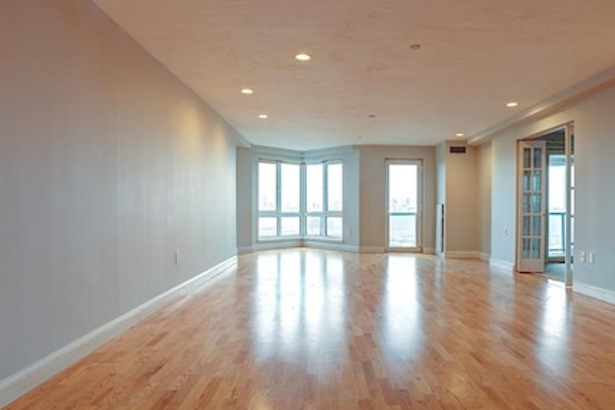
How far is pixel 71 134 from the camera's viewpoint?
2.96 metres

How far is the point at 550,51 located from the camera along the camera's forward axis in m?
3.90

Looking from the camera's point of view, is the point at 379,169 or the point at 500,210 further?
the point at 379,169

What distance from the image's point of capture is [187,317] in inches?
165

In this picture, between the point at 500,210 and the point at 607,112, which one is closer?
the point at 607,112

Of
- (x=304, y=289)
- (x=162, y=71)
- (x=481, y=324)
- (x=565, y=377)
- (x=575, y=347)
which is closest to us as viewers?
(x=565, y=377)

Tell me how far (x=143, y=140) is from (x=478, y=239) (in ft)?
23.6

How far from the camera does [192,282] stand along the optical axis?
18.3 ft

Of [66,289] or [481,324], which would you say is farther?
[481,324]

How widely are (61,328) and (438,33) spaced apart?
11.4ft

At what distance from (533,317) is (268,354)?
2.58m

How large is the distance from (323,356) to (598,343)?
82.8 inches

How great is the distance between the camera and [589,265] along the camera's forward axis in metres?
4.97

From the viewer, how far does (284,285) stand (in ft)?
19.4

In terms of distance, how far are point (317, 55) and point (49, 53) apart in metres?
2.23

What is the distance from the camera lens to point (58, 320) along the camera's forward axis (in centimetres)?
280

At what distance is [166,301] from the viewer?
468cm

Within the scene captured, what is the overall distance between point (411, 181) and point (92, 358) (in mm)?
8290

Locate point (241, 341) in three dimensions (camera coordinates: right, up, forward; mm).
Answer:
(-491, -1038, 3374)

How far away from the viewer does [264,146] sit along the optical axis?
10596mm

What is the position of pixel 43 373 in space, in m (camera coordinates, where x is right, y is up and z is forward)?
(-1.50, -0.97, 2.63)

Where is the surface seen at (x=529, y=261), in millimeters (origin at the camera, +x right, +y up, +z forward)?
(3659, -926, 7007)

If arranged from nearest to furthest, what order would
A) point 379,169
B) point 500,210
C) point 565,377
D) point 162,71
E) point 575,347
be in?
point 565,377 < point 575,347 < point 162,71 < point 500,210 < point 379,169
